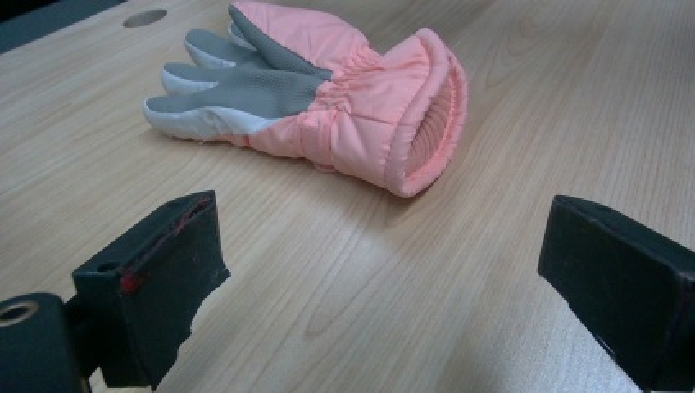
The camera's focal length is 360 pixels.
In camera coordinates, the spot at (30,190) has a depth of 214 mm.
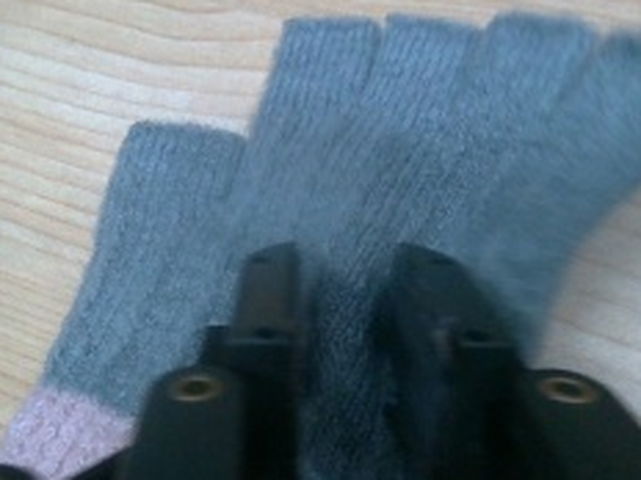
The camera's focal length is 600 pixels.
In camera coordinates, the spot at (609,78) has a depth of 102 mm.
